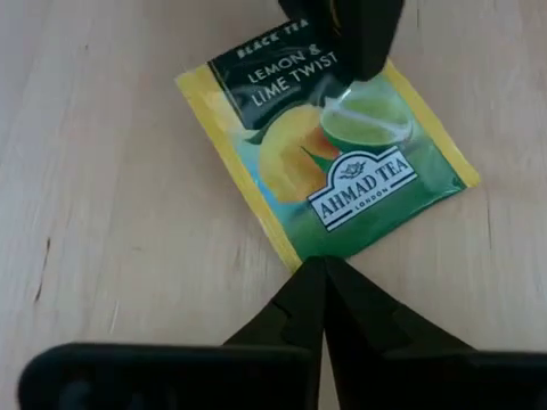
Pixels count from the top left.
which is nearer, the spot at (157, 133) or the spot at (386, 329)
The spot at (386, 329).
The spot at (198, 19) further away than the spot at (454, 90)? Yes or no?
Yes.
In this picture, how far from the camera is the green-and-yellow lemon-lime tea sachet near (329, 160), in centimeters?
Around 11.5 cm.
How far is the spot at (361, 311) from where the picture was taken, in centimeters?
Around 7.0 cm.
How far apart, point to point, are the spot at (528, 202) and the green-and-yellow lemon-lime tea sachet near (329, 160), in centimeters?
Around 6.3 cm.
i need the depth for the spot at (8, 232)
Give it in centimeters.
Around 12.6 cm.
